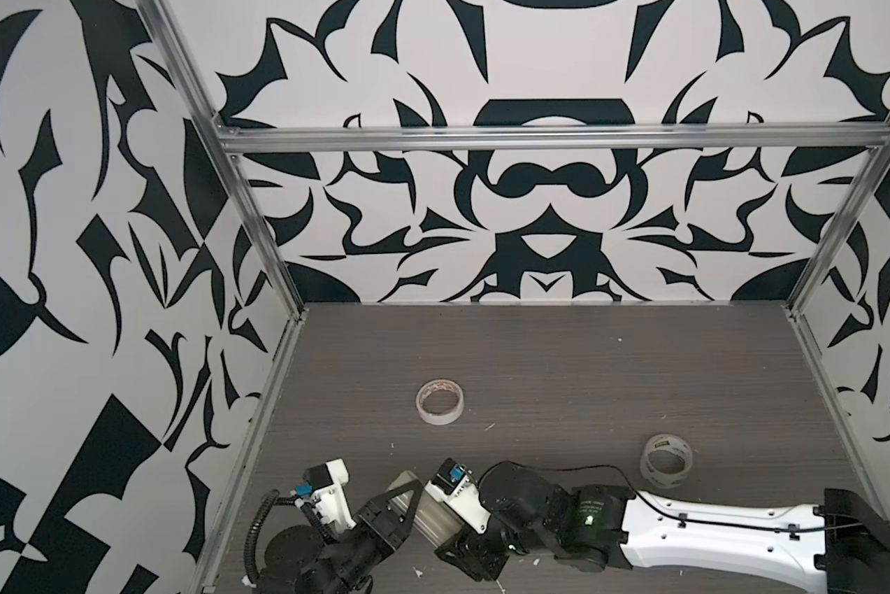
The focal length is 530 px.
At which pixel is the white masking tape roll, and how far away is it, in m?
(442, 419), 1.030 m
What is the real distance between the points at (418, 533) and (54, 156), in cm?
64.0
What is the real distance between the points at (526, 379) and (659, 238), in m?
0.414
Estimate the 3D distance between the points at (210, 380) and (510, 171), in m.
0.674
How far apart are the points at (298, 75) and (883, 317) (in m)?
1.120
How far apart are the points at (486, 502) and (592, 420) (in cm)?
52.0
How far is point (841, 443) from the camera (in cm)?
105.1
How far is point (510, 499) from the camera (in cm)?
55.3
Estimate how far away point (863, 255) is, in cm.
104.1
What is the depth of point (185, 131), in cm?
88.6
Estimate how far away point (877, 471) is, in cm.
101.9
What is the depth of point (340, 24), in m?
0.819
